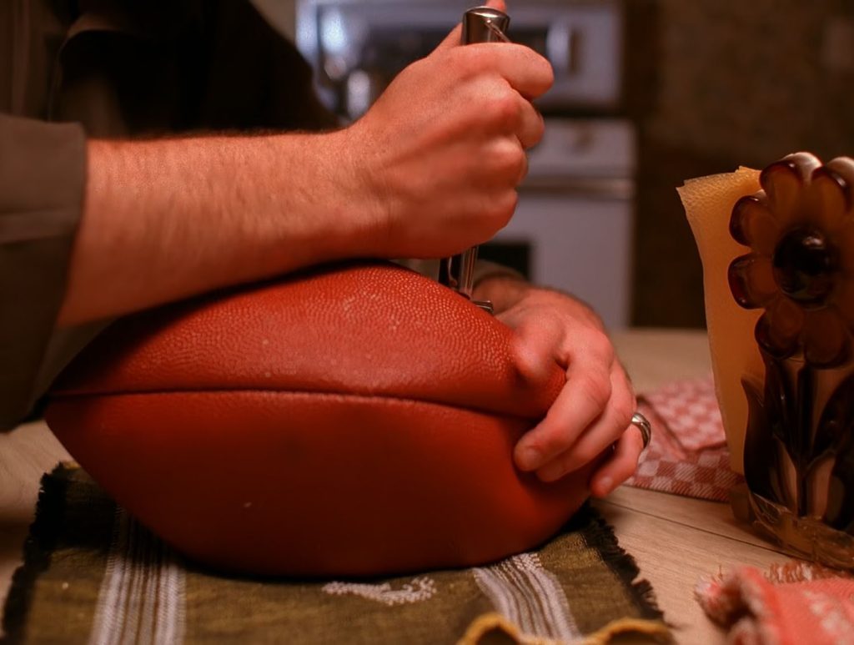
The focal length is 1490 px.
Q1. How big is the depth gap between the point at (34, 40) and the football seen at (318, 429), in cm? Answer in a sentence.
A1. Measured from the camera, the point at (34, 40) sits behind the football seen at (318, 429) by 28.1 cm.

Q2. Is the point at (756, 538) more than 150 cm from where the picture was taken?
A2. No.

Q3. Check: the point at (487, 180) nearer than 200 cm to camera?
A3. Yes.

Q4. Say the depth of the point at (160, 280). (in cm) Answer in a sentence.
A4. Measured from the camera, the point at (160, 280) is 69.6 cm away.

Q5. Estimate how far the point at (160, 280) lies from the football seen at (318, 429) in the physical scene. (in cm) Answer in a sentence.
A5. The point at (160, 280) lies at a distance from the football seen at (318, 429) of about 10.4 cm.

